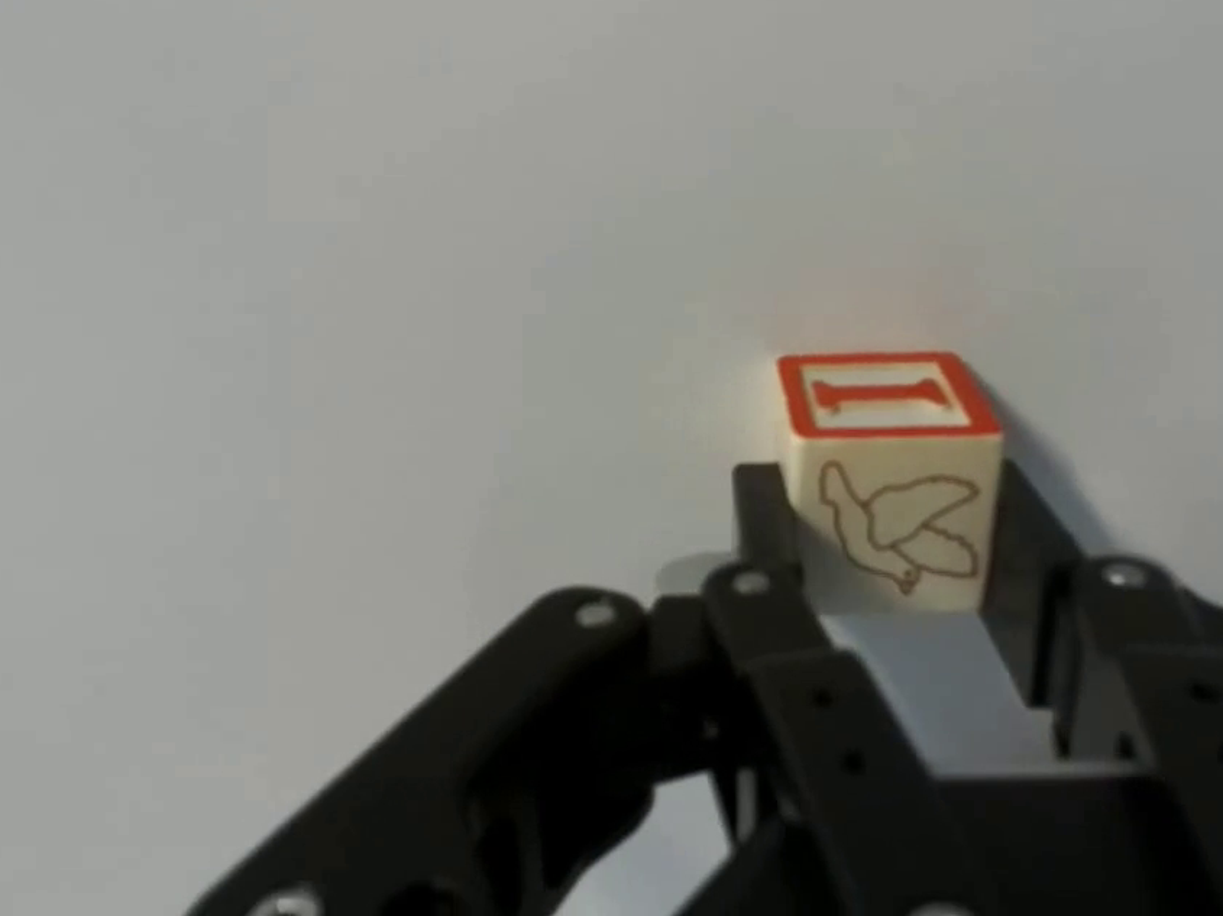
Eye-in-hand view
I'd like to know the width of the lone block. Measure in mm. Roughly 30 millimetres.
